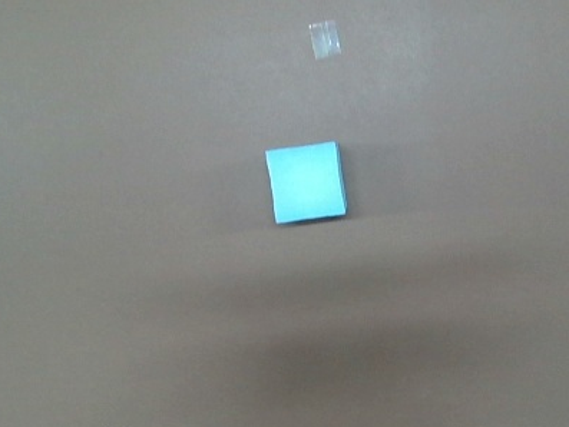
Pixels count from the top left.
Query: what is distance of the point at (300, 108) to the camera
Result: Roughly 51.3 cm.
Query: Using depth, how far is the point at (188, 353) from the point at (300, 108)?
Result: Roughly 26.4 cm.
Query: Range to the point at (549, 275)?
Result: Roughly 50.6 cm.
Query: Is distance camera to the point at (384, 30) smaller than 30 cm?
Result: No.
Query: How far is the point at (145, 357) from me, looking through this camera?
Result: Roughly 56.5 cm.
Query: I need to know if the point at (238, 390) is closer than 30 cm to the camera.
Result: No.
